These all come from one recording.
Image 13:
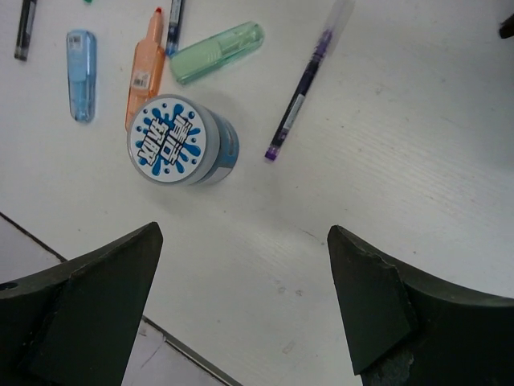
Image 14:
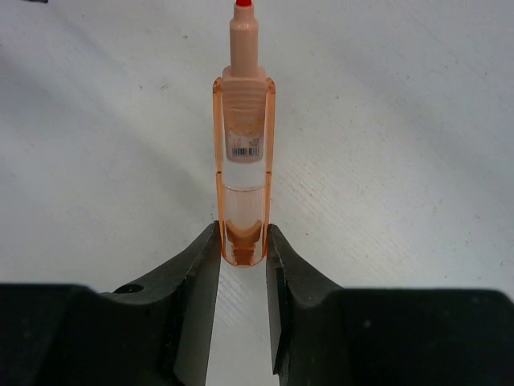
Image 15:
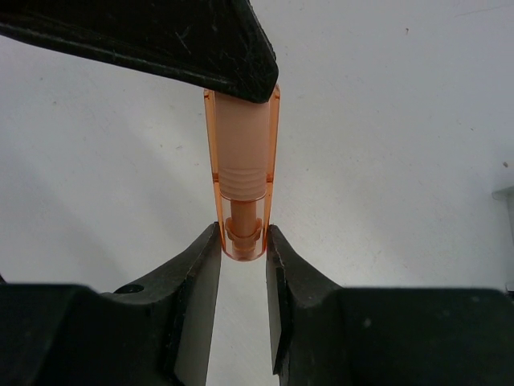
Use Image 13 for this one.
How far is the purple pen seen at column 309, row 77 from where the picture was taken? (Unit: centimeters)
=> ~25.6 centimetres
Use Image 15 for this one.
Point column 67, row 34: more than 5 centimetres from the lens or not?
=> Yes
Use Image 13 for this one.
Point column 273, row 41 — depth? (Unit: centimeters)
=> ~26.6 centimetres
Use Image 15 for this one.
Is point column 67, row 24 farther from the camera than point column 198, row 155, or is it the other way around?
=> Point column 198, row 155
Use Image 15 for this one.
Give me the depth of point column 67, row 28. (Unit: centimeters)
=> ~8.2 centimetres
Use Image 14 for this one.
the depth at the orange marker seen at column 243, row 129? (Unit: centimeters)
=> ~12.8 centimetres
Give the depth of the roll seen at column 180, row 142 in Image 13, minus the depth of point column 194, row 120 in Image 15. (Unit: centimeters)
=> -12.8 centimetres
